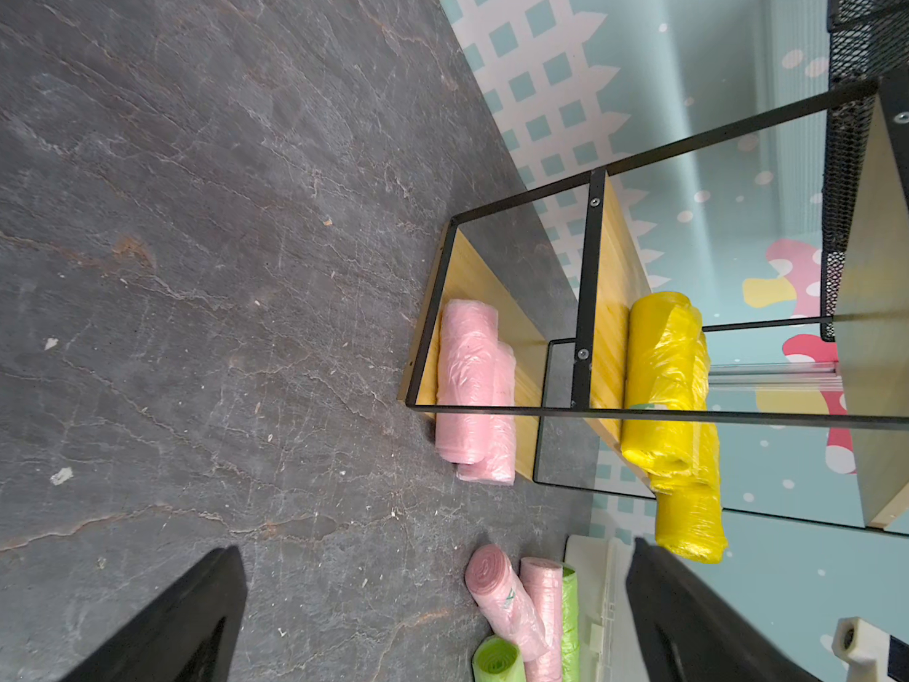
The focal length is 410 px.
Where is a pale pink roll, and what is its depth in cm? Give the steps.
Position in the image: (492, 581)
Opposite edges: (476, 550), (534, 659)
Size in pixels = √((534 − 476)² + (659 − 550)²) = 123 px
True size ≈ 13.8 cm
Distance from the camera = focal length × true size / size in pixels = 410 × 13.8 / 123 = 46.0 cm
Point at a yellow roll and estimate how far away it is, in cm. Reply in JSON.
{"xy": [665, 317], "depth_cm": 33.5}
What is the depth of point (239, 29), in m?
0.284
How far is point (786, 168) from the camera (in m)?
0.538
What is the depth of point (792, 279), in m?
0.659
